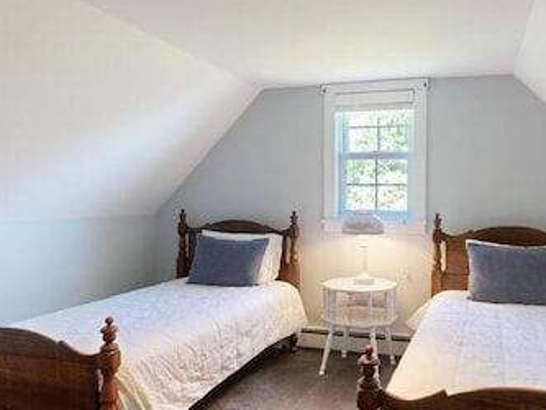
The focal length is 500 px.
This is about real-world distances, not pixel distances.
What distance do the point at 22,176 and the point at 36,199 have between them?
321 mm

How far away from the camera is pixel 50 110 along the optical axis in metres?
2.96

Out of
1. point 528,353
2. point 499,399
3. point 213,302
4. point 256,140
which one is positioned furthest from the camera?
point 256,140

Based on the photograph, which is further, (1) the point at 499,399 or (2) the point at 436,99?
(2) the point at 436,99

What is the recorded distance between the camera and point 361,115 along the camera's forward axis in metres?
4.15

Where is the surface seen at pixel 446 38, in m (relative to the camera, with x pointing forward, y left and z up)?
(2.81, -1.02, 0.97)

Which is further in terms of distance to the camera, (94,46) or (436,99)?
(436,99)

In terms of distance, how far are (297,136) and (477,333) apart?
2332 millimetres

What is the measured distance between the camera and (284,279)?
167 inches

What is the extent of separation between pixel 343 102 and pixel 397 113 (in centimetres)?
46

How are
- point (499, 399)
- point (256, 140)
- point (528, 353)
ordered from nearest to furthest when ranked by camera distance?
point (499, 399) < point (528, 353) < point (256, 140)

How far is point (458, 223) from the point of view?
3.74 meters

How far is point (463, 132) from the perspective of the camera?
3.73 meters

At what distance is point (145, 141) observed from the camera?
3.84 m

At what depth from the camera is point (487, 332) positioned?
8.21 feet

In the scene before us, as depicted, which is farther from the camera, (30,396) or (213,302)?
(213,302)

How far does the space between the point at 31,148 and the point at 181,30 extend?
3.63 ft

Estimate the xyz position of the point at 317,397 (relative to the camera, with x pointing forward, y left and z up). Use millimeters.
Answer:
(3215, -295, -1222)

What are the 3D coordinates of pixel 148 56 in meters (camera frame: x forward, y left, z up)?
(3.08, 0.72, 0.88)

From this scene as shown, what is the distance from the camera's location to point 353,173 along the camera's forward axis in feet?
13.8

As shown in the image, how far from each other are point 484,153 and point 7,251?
11.1 ft

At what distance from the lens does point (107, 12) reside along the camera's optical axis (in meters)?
2.60

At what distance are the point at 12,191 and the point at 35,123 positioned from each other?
56 cm
